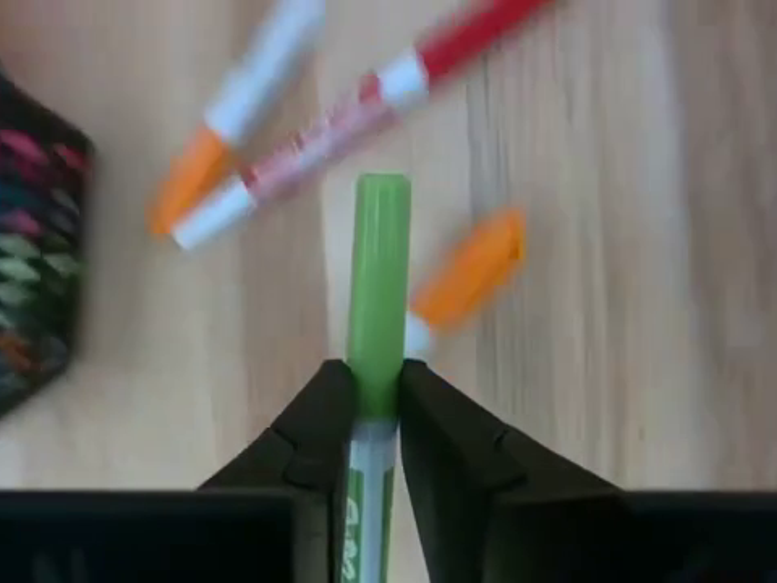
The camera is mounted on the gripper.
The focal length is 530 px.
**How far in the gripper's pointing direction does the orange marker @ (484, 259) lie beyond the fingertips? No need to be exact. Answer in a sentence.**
Along the gripper's pointing direction, the orange marker @ (484, 259) lies ahead of the fingertips by 4 centimetres.

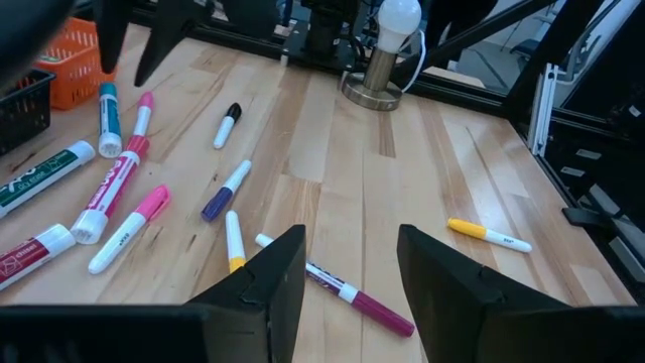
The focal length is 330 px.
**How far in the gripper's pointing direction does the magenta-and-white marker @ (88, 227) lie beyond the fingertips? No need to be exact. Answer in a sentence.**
Along the gripper's pointing direction, the magenta-and-white marker @ (88, 227) lies ahead of the fingertips by 11 centimetres.

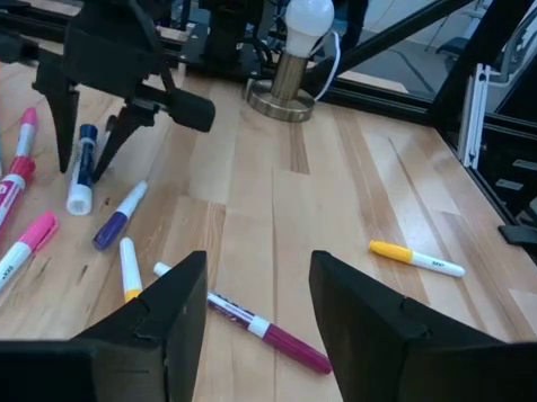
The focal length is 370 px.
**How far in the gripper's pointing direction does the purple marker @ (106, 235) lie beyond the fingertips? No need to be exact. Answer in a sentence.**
Along the gripper's pointing direction, the purple marker @ (106, 235) lies ahead of the fingertips by 15 centimetres.

